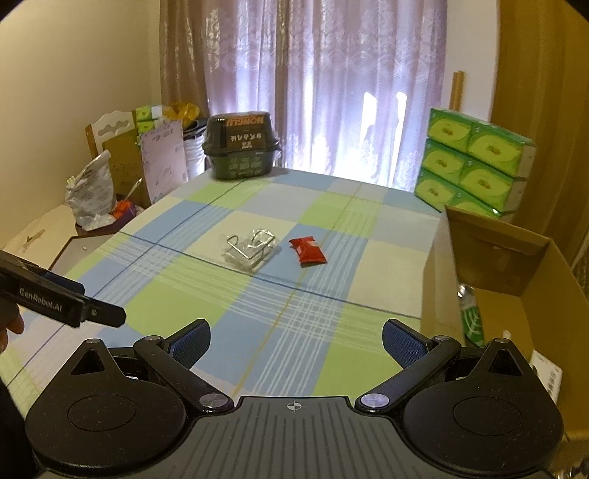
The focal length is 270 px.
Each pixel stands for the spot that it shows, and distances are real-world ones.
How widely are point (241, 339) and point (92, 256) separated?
36.3 cm

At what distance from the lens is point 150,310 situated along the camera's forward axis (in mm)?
348

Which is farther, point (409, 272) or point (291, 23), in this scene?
point (291, 23)

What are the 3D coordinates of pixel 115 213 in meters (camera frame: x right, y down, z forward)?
(-0.786, -0.184, 1.024)

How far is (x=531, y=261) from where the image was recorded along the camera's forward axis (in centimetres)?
32.4

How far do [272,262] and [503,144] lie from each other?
506 mm

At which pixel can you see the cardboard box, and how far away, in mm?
(523, 321), 326 mm

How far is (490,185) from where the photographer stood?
0.450 metres

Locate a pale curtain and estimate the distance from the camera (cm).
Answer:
(331,81), 128.8 cm

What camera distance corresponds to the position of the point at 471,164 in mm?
484

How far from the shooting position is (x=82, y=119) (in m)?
1.192

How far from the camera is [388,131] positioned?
134.5 cm

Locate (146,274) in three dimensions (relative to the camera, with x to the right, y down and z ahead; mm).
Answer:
(-241, 31, 408)

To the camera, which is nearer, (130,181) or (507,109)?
(507,109)

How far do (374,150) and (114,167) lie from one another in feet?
4.540

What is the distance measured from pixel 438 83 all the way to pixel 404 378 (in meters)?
1.532

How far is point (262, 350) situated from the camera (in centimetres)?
31.1

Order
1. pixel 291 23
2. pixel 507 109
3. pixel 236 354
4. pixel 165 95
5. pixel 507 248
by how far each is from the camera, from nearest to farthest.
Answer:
pixel 236 354
pixel 507 248
pixel 507 109
pixel 291 23
pixel 165 95

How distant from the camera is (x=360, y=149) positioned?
58.04 inches
